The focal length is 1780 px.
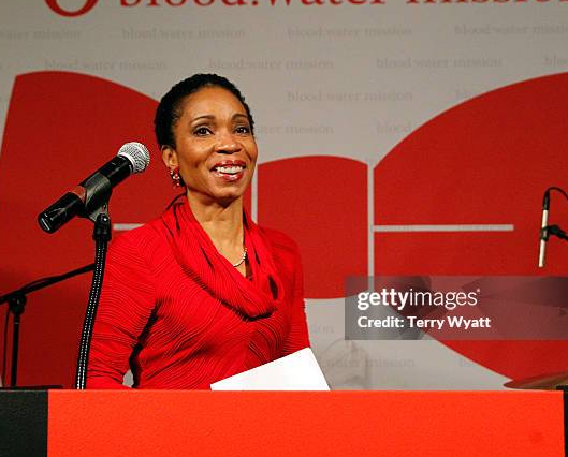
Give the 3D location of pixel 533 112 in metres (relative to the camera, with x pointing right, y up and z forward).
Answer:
(0.99, 0.46, 7.06)

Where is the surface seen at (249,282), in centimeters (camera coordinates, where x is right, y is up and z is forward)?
(-8, -13, 427)

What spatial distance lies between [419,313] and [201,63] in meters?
1.37

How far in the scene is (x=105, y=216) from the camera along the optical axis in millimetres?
2926

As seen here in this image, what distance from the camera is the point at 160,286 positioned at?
405cm

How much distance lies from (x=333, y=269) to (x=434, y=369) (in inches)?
22.0

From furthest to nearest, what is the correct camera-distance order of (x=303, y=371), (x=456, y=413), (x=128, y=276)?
1. (x=128, y=276)
2. (x=303, y=371)
3. (x=456, y=413)

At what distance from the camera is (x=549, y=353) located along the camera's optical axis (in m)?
6.80

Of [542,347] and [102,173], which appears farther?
[542,347]

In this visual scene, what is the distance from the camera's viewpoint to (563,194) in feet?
22.8

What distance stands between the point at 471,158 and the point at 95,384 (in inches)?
139

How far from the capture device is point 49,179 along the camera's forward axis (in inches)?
282

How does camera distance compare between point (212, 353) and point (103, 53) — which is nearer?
point (212, 353)

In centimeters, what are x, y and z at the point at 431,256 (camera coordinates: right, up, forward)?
(57, -11, 693)

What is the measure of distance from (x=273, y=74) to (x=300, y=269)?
2.46m

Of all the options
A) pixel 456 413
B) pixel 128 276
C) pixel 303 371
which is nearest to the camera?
pixel 456 413

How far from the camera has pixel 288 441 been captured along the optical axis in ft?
6.32

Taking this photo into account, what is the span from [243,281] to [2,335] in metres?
3.04

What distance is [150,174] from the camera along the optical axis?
7.13m

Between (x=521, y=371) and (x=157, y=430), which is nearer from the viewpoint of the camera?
(x=157, y=430)

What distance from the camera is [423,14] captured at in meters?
7.15

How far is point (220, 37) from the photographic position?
23.8 feet

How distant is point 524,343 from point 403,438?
4974 mm
